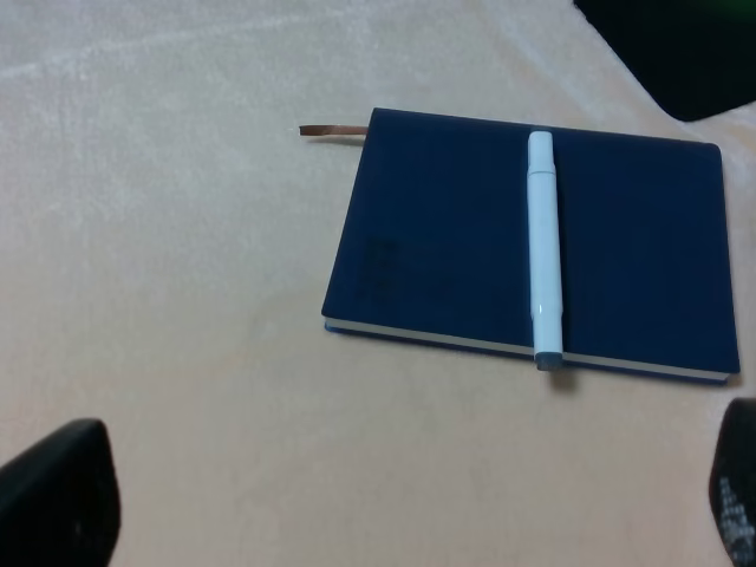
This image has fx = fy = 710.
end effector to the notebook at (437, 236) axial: 27.2 cm
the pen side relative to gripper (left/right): right
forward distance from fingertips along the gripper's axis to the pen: 25.0 cm
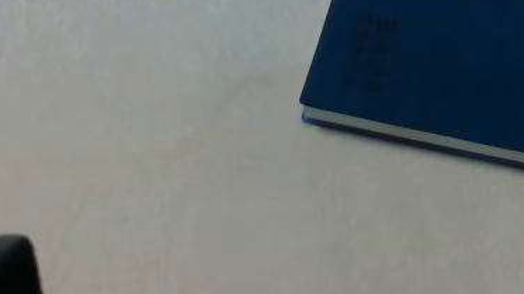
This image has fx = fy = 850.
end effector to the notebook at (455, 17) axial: 27.1 cm
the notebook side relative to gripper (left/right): right
